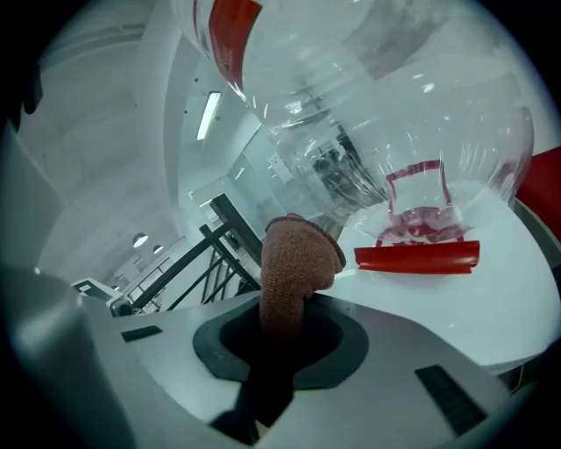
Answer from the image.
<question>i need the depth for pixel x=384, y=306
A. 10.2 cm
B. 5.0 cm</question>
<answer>A.</answer>
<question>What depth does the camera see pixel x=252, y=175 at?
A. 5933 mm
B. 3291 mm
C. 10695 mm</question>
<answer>B.</answer>
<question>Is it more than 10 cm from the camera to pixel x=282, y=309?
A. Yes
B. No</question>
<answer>B.</answer>
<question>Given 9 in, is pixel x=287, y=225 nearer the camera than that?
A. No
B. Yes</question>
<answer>B.</answer>
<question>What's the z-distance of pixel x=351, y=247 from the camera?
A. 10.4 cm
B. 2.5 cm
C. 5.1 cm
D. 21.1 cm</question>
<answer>D.</answer>
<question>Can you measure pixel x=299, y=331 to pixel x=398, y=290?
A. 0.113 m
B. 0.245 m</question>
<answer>A.</answer>
